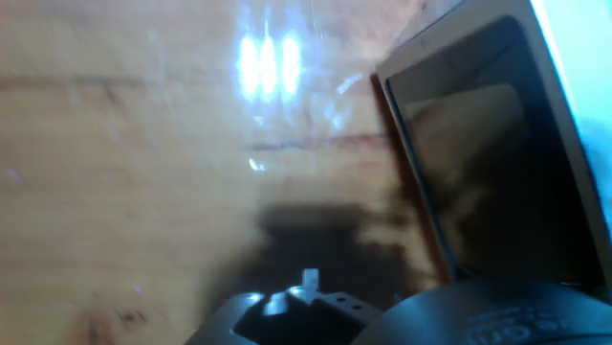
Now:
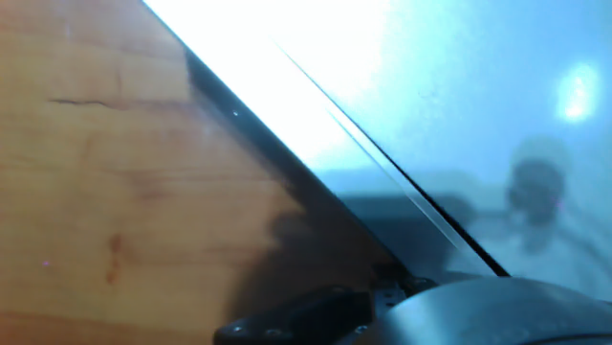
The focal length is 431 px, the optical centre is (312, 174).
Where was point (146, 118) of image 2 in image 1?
[338, 155]
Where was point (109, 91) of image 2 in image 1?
[301, 133]
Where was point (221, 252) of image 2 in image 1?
[418, 280]
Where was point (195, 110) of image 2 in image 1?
[384, 141]
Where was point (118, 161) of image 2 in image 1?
[314, 200]
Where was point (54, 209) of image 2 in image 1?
[258, 254]
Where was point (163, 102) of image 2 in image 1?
[352, 136]
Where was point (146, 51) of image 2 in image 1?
[334, 88]
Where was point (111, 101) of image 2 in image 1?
[304, 142]
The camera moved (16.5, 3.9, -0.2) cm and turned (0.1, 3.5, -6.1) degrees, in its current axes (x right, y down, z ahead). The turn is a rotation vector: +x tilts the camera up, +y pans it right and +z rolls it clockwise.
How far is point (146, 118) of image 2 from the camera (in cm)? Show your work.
Same point in image 1: (338, 155)
Lens distortion: small
Corrected for the turn = (338, 155) rotated by (-0.1, -3.5, 6.1) degrees = (314, 157)
Disparity in x = 314 - 146 = 168 px
Pixels from centre = 314 - 312 = 2 px
Depth = (focal length * move right - pixels from centre * move ahead) / disparity = (431 * 16.5 - 2 * (-0.2)) / 168 = (7111.5 - (-0.4)) / 168 = 7111.9 / 168 = 42.3 cm
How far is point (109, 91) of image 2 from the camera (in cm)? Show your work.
Same point in image 1: (301, 133)
Lens distortion: small
Corrected for the turn = (301, 133) rotated by (-0.1, -3.5, 6.1) degrees = (279, 131)
Disparity in x = 279 - 109 = 170 px
Pixels from centre = 279 - 312 = -33 px
Depth = (focal length * move right - pixels from centre * move ahead) / disparity = (431 * 16.5 - (-33) * (-0.2)) / 170 = (7111.5 - 6.6) / 170 = 7104.9 / 170 = 41.8 cm
